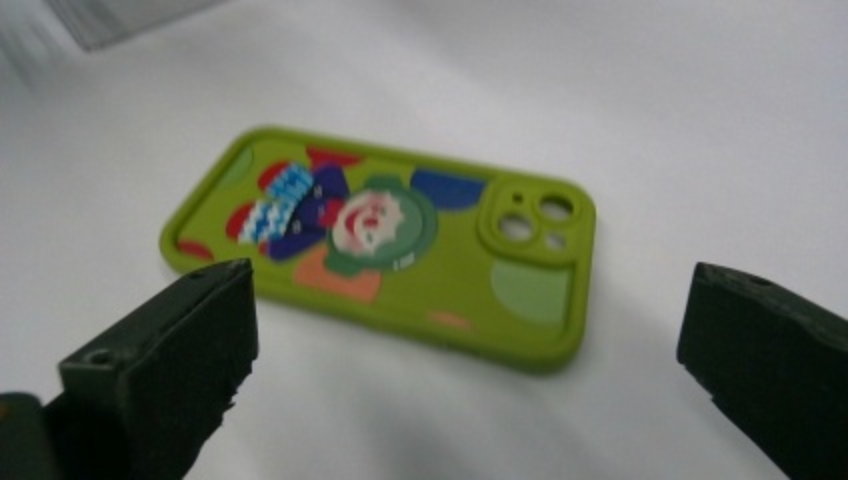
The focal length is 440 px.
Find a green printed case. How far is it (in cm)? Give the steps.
Location: (425, 245)
Opposite edges: (204, 180), (587, 286)
Size in pixels = √((587 - 204)² + (286 - 180)²) = 397 px
True size ≈ 14.9 cm
Depth = focal length · true size / size in pixels = 440 · 14.9 / 397 = 16.5 cm
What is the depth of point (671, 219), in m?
0.168
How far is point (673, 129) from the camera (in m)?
0.198
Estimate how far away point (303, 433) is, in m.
0.127
